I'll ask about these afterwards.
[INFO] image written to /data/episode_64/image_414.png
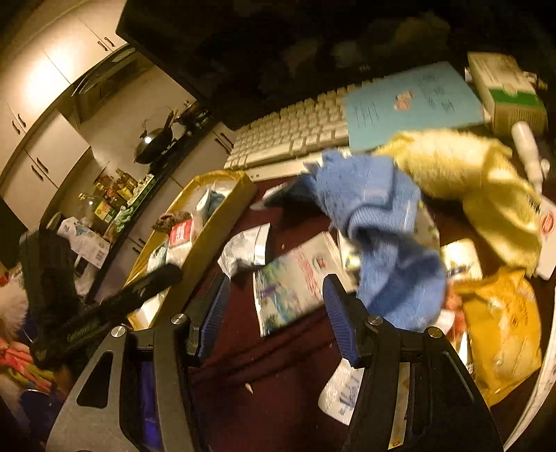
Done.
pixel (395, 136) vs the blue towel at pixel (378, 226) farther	pixel (395, 136)
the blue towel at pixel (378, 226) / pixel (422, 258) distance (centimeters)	3.8
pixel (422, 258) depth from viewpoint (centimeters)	10.2
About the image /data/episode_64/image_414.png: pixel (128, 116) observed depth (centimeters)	117.0
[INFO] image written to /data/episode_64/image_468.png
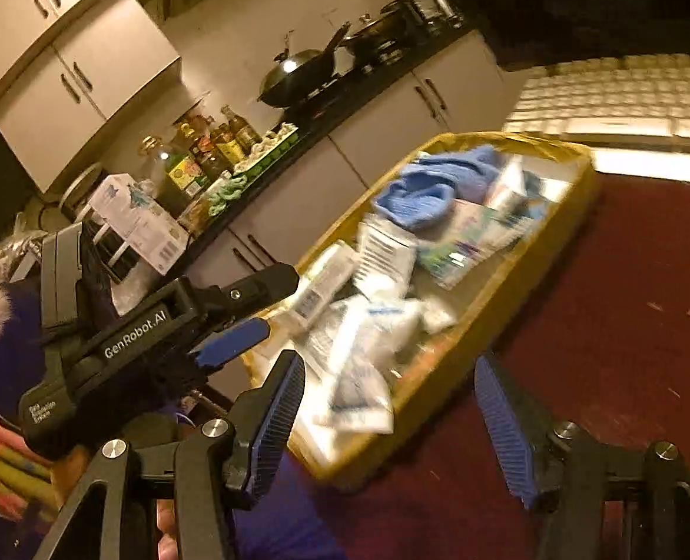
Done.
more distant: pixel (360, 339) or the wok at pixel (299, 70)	wok at pixel (299, 70)
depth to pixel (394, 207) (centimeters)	25.1
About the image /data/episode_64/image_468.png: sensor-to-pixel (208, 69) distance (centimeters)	123.0
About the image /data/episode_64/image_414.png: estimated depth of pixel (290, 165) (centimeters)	31.5
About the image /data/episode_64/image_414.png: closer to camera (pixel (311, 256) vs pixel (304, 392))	pixel (304, 392)
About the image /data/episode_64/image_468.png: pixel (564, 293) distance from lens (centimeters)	19.5
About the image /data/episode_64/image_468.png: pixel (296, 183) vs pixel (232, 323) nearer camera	pixel (232, 323)
